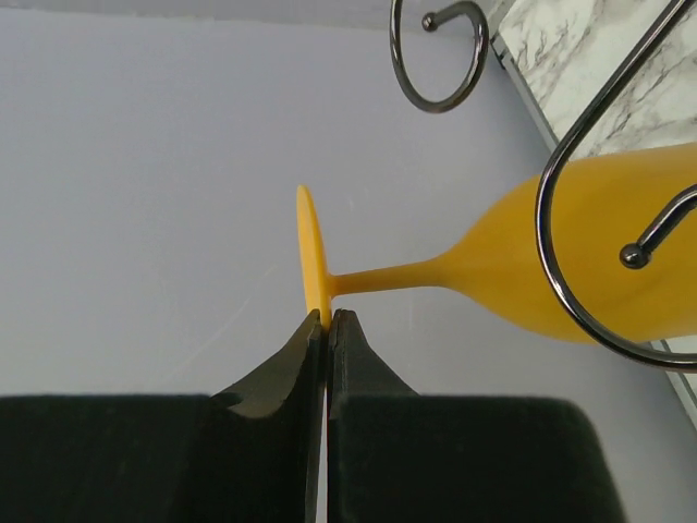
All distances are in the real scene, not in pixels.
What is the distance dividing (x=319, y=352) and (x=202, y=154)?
1.092ft

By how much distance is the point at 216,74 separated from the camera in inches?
16.93

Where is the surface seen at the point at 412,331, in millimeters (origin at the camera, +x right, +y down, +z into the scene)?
(53, 57, 377)

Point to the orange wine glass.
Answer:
[512,263]

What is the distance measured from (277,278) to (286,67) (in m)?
0.251

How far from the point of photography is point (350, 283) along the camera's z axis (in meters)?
0.148

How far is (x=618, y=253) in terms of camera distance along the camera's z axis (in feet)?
0.463

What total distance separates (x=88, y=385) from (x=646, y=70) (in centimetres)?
52.7

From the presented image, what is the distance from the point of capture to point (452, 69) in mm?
551

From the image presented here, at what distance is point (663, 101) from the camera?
377 millimetres

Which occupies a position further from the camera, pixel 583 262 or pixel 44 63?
pixel 44 63

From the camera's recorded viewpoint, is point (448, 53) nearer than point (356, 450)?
No

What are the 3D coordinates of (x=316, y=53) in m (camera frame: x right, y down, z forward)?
(-0.041, -0.244, 0.487)

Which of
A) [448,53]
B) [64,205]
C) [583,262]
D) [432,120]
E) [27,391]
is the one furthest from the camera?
[448,53]

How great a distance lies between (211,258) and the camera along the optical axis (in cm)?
34.9

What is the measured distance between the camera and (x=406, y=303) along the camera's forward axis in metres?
0.386

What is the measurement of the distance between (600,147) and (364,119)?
24.8 cm

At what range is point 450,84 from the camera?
21.09 inches
